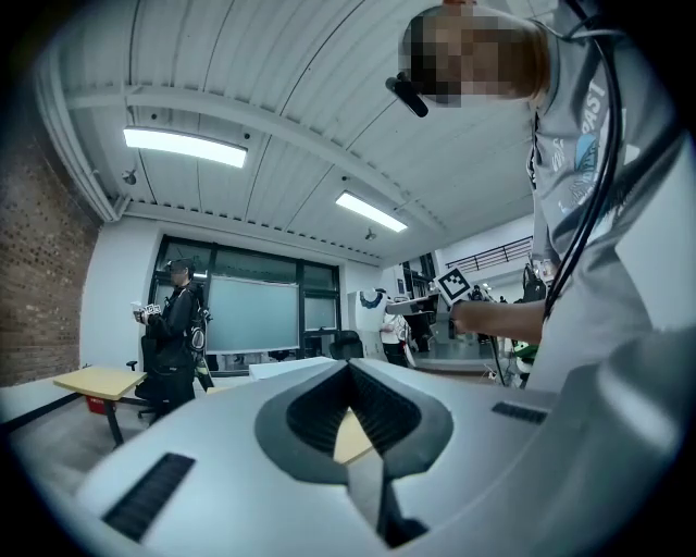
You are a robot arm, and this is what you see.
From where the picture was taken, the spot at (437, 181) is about 1.99 meters away.
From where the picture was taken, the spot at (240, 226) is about 2.46 meters away.
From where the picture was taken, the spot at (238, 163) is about 1.11 meters away.
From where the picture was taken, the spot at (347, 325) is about 3.59 meters away.
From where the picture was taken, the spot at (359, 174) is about 1.65 meters away.
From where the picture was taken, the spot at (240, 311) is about 2.57 meters away.
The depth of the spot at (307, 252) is 3.33 meters.
